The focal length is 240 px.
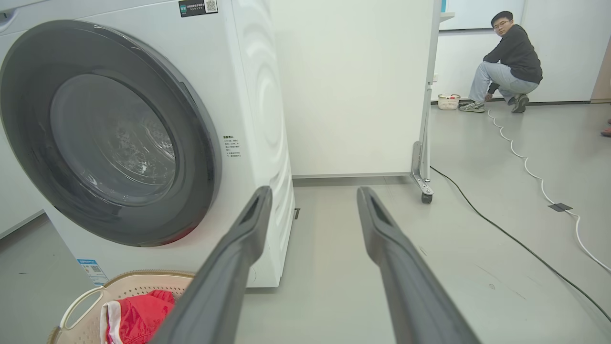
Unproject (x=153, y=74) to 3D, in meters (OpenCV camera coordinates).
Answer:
(-0.252, -0.158, 0.389)

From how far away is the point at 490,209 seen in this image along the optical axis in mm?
867

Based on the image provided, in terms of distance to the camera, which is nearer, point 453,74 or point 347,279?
point 347,279

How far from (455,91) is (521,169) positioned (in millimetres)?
1760

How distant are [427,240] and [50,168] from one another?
3.379 ft

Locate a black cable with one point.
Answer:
(501, 230)

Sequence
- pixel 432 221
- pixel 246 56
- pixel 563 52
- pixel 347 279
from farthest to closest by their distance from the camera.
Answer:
pixel 563 52 → pixel 432 221 → pixel 347 279 → pixel 246 56

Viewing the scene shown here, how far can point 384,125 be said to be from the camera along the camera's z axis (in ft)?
3.29

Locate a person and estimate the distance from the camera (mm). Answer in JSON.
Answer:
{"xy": [510, 58], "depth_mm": 1873}

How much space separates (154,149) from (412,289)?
0.58 metres

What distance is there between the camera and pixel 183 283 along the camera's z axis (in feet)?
1.83

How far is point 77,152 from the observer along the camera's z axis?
51.4 centimetres

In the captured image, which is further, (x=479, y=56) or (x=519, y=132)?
(x=479, y=56)

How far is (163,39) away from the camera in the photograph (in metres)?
0.39

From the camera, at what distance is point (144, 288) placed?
0.57 metres

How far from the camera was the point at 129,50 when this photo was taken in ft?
1.24

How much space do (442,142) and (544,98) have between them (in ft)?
5.19

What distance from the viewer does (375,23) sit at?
852 mm

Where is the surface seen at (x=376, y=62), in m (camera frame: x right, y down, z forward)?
(0.282, -0.411, 0.905)
